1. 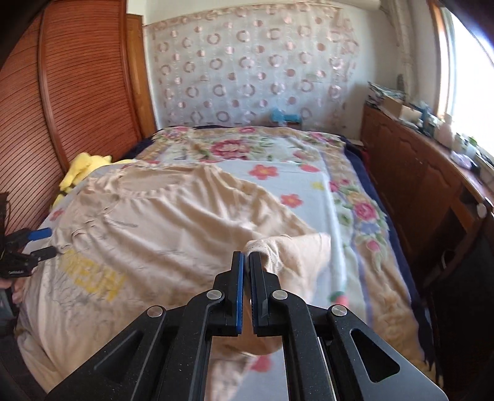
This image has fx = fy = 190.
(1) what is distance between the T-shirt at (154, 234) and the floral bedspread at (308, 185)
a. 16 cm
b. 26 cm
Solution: b
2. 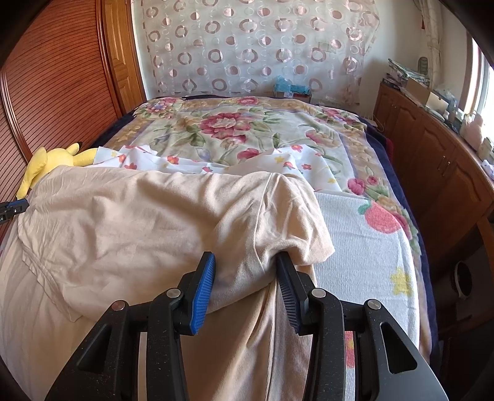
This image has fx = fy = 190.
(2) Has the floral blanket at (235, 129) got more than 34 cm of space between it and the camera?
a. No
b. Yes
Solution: b
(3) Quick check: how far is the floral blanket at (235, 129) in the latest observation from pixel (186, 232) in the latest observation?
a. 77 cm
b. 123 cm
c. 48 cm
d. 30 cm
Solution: a
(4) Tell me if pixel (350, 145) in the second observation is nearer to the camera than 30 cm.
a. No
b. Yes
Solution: a
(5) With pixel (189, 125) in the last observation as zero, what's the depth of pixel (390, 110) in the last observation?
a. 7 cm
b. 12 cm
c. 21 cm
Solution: c
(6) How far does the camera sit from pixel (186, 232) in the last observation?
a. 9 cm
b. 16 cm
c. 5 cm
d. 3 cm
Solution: b
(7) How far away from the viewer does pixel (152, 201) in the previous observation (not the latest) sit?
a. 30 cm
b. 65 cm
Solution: a
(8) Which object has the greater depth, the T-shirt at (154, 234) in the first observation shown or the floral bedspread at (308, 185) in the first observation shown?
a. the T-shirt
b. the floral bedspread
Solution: b
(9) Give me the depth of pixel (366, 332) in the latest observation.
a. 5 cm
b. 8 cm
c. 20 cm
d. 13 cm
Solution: a
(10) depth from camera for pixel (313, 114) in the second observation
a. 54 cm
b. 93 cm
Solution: b
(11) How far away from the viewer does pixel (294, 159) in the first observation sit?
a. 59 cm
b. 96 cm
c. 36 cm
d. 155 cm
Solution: b
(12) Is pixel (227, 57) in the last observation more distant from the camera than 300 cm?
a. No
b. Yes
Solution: a
